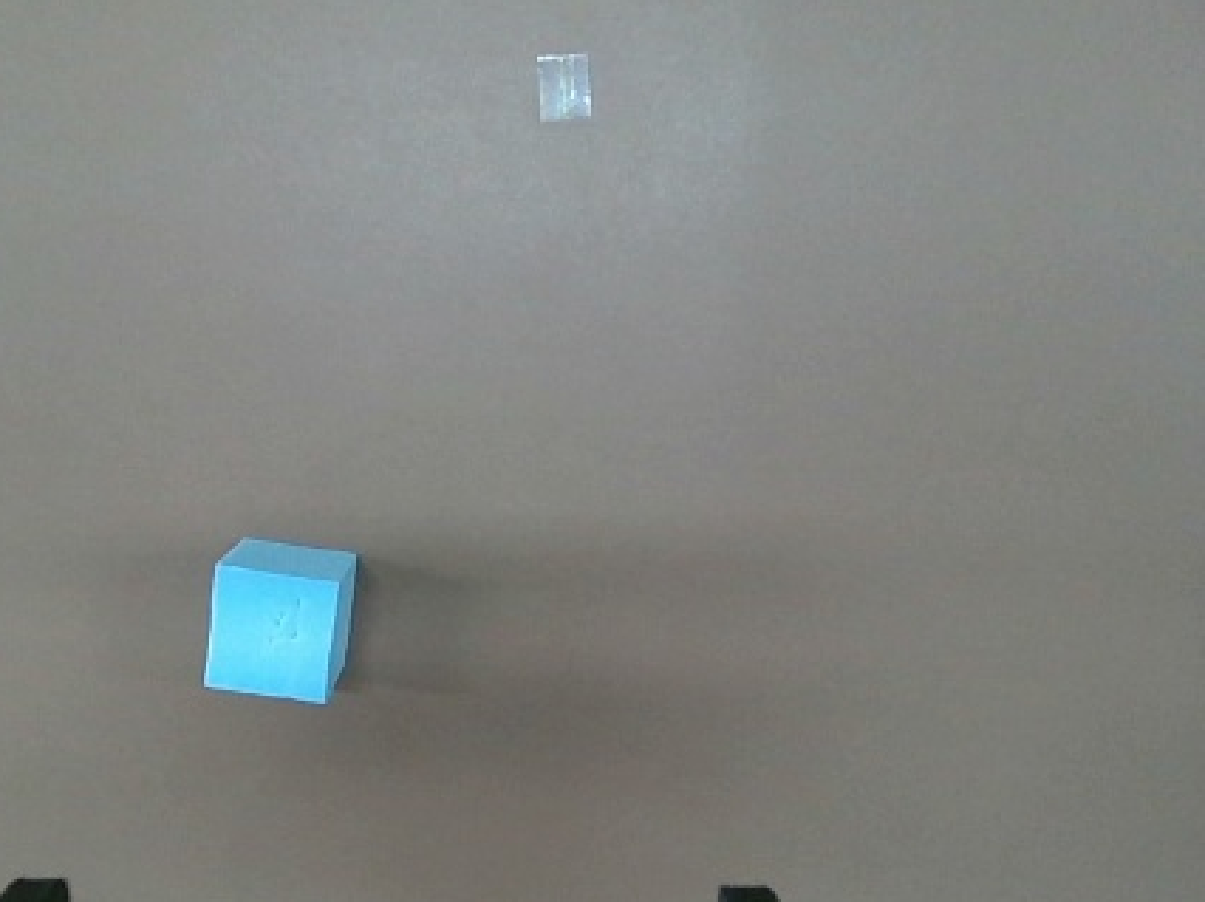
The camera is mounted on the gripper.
the blue block width across - 6.4cm
depth of the blue block - 51.0cm
